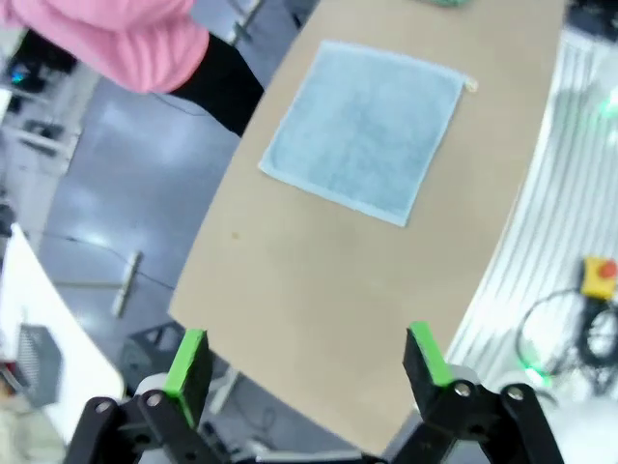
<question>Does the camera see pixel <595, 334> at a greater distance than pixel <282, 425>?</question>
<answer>no</answer>
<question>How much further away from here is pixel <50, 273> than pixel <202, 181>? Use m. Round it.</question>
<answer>0.7 metres</answer>
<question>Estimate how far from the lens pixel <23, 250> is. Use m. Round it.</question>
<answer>1.3 metres</answer>
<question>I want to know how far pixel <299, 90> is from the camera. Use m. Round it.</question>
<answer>0.8 metres</answer>
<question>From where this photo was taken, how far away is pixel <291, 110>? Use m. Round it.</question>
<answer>0.8 metres</answer>
